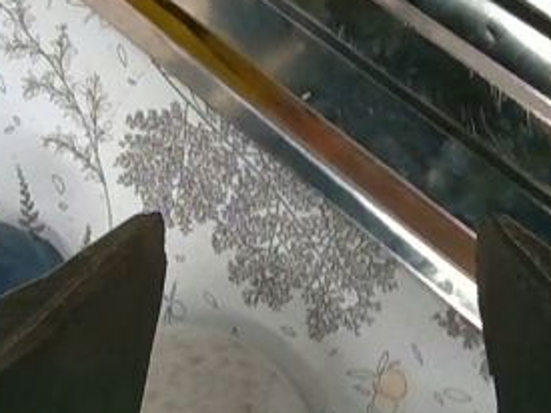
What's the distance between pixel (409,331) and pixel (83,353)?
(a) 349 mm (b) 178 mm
b
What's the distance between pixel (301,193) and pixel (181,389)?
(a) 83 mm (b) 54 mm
a
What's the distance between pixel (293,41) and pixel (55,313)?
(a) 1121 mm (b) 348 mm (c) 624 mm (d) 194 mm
d
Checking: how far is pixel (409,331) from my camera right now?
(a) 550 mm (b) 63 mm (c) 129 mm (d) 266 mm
d
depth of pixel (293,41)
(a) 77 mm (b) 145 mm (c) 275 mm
c
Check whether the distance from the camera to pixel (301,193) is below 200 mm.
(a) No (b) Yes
a
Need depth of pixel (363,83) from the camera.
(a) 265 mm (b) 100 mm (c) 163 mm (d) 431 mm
a
